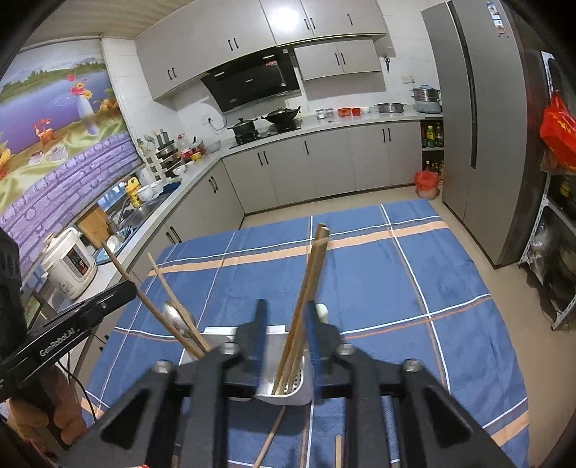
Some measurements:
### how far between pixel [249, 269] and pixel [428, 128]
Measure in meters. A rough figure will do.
Just about 2.24 meters.

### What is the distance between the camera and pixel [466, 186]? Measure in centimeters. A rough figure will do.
Estimated at 117 centimeters.

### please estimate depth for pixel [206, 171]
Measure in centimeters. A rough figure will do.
Estimated at 162 centimeters.

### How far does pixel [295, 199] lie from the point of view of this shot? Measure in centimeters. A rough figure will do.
I'd say 222 centimeters.

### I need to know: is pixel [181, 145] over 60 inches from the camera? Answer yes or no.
yes

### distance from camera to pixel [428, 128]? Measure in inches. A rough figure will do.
Approximately 63 inches.

